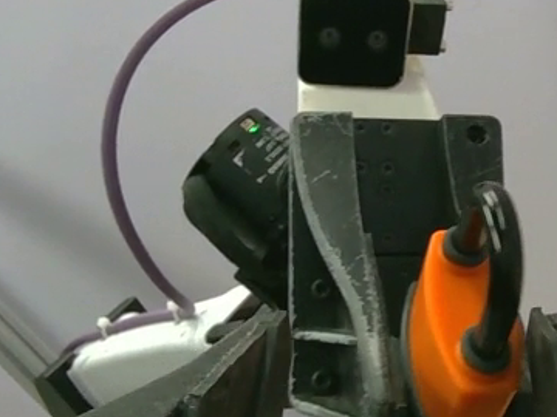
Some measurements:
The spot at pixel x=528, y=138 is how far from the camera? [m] Close to 0.726 m.
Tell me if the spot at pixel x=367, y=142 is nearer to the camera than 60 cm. Yep.
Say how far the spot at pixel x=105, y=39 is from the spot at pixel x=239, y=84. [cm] Straight line: 14.4 cm.
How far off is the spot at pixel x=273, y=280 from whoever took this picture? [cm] That's 33.0 cm.
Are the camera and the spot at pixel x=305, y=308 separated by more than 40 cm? Nope.
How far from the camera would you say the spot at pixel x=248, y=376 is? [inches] 4.2 in from the camera.
